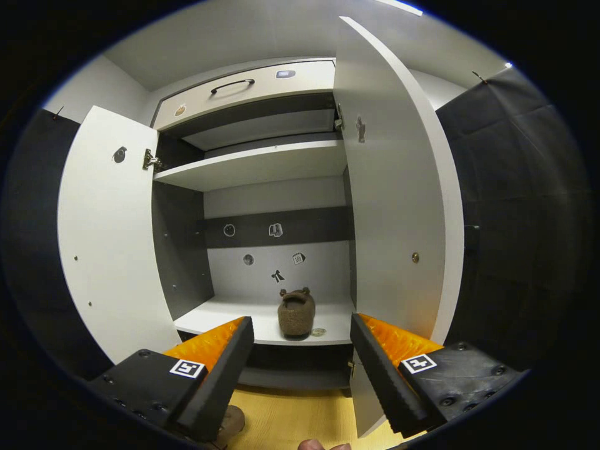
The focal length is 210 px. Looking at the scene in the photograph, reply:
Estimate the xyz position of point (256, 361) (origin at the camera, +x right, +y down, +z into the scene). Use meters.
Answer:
(-0.134, 0.479, 0.471)

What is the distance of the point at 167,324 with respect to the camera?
36.7 cm

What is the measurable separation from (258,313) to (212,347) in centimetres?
49.0

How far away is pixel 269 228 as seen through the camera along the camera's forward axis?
658 millimetres

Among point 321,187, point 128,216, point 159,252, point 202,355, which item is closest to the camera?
point 202,355

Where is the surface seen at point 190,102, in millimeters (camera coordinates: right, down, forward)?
(-276, -360, 360)

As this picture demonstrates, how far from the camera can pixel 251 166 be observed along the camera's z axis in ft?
1.47

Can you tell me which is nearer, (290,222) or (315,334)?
(315,334)

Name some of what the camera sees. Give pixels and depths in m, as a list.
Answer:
- cabinet [265, 188]: 0.660 m
- drawer [247, 90]: 0.349 m

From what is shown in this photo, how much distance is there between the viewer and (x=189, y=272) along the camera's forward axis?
1.759ft

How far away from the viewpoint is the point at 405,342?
0.271ft

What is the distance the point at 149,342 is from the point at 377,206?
54.1 centimetres

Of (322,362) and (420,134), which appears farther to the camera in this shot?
(322,362)

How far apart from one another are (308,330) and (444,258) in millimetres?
396

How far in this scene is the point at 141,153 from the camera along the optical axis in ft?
1.10

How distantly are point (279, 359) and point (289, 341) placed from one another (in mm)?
228

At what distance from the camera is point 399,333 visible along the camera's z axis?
0.308ft

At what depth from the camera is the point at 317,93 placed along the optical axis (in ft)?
1.14
